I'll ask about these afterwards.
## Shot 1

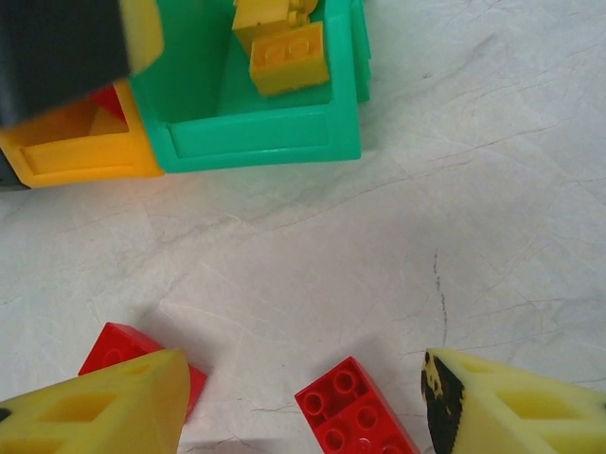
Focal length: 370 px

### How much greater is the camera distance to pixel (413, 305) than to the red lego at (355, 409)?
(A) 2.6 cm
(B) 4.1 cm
(A) 2.6 cm

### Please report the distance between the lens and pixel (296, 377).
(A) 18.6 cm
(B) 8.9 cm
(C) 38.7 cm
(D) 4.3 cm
(A) 18.6 cm

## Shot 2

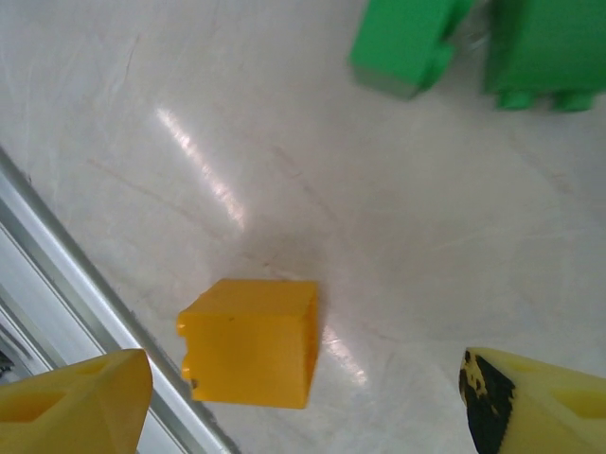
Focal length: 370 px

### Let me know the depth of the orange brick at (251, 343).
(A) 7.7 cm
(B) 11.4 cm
(B) 11.4 cm

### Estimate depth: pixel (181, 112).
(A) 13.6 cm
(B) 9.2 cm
(A) 13.6 cm

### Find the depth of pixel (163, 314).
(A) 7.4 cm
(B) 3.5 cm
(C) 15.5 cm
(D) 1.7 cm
(C) 15.5 cm

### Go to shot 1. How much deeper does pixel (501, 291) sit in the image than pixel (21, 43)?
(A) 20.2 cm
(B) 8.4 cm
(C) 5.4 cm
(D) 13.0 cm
(B) 8.4 cm

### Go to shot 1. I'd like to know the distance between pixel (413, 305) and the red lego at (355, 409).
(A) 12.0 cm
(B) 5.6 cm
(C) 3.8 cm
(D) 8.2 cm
(B) 5.6 cm

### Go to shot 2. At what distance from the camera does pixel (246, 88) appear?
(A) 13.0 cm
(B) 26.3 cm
(A) 13.0 cm

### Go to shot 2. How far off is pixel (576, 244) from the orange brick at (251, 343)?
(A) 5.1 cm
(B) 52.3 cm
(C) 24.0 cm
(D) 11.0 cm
(D) 11.0 cm

